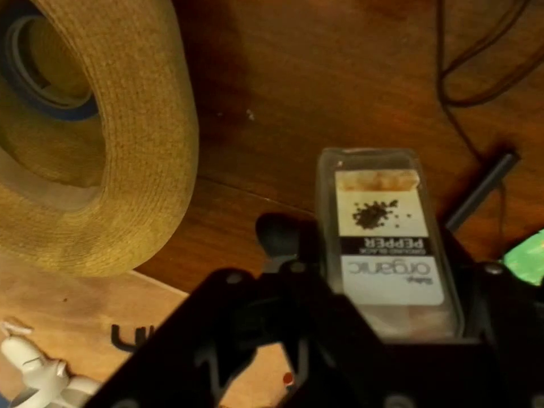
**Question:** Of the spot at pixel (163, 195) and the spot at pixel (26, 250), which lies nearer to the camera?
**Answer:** the spot at pixel (163, 195)

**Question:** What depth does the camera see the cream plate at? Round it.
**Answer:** not in view

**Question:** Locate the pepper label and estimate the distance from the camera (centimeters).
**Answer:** (389, 238), 14 centimetres

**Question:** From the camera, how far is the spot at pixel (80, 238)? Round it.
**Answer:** 37 centimetres

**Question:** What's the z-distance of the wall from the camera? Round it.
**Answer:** can't see any wall

